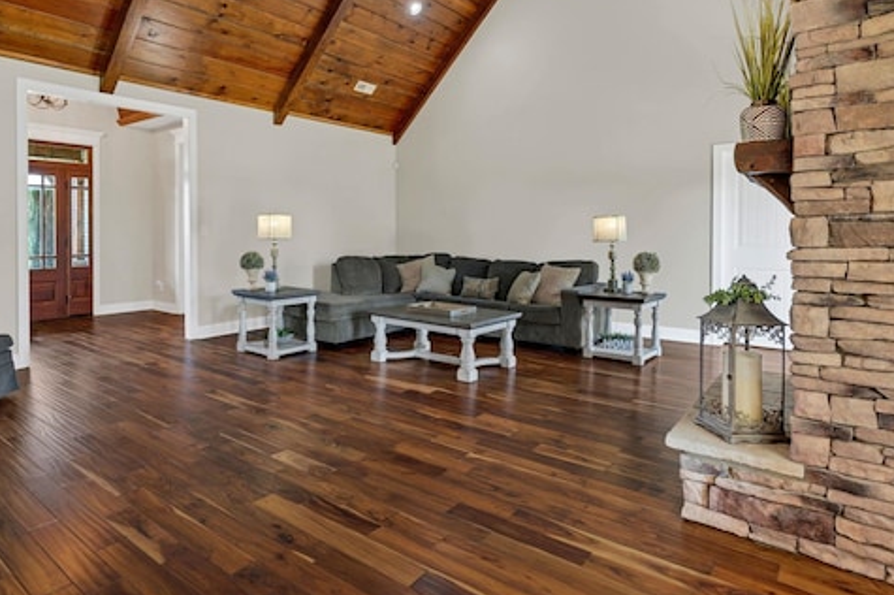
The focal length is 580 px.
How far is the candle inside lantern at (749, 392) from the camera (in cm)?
233.2
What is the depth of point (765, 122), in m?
2.230
